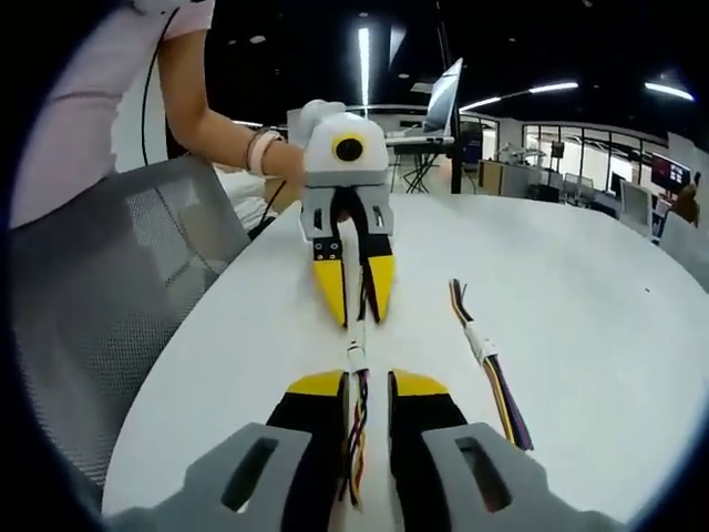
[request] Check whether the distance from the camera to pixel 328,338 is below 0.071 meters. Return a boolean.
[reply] false
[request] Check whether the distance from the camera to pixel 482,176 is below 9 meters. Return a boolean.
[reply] true
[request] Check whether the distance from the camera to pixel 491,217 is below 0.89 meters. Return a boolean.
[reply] true
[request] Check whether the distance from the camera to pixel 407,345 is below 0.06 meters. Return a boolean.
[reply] false
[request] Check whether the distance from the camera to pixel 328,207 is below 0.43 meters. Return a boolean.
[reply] true
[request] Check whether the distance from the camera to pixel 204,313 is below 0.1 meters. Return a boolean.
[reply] false
